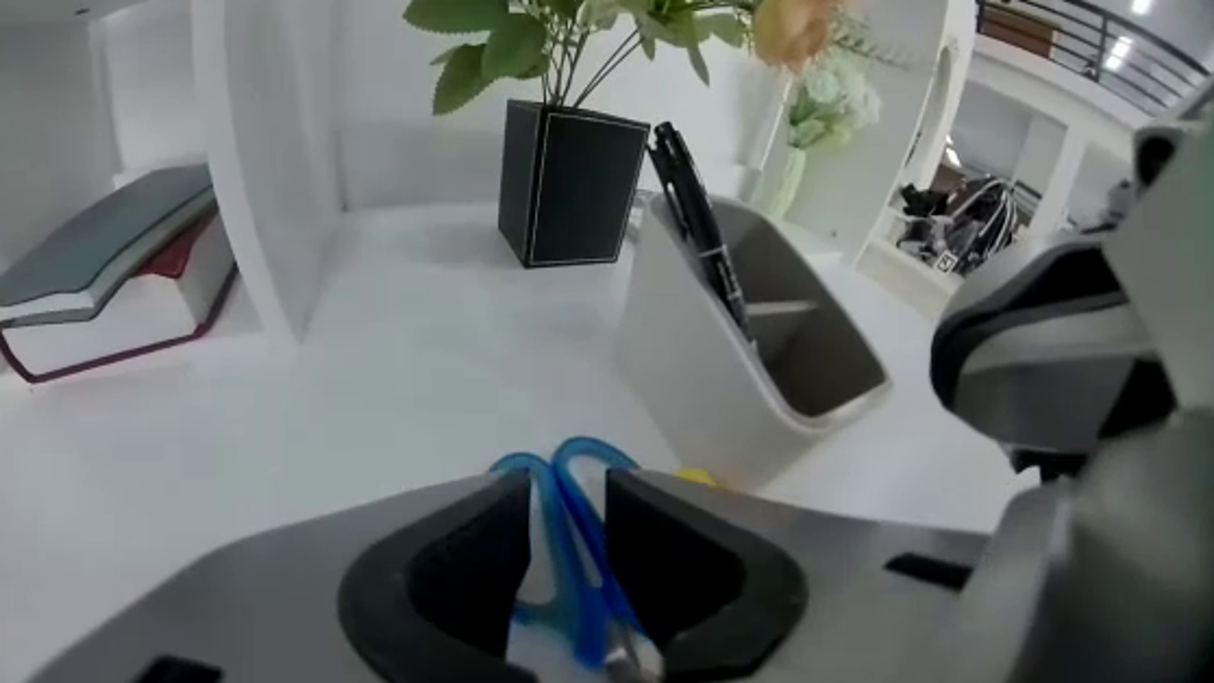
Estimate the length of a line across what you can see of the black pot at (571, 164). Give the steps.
Physical size ≈ 11.5 cm
Opposite edges: (558, 264), (579, 109)
Apparent size = √((579 - 558)² + (264 - 109)²) = 156 px
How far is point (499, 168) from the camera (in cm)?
35.1
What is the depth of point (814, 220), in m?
0.48
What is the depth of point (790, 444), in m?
0.09
